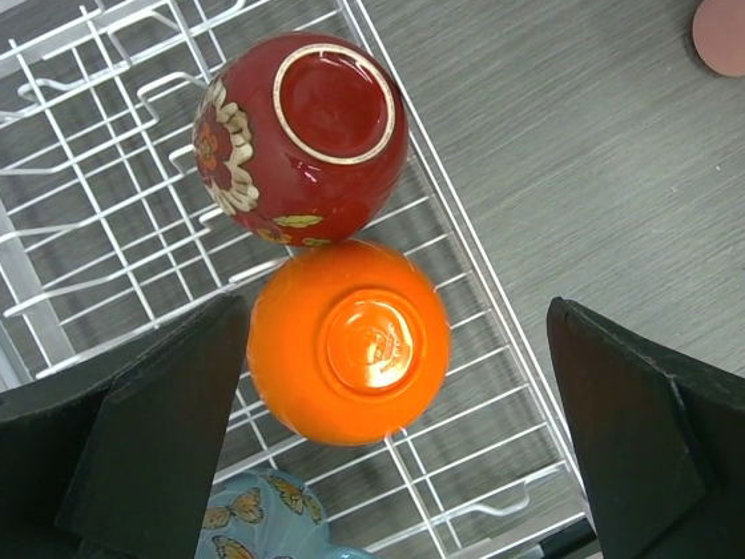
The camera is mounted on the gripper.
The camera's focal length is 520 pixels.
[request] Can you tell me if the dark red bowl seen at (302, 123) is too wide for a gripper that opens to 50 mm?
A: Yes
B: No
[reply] A
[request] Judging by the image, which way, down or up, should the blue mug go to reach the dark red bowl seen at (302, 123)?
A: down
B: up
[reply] B
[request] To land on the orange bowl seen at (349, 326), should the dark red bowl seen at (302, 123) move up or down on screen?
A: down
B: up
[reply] A
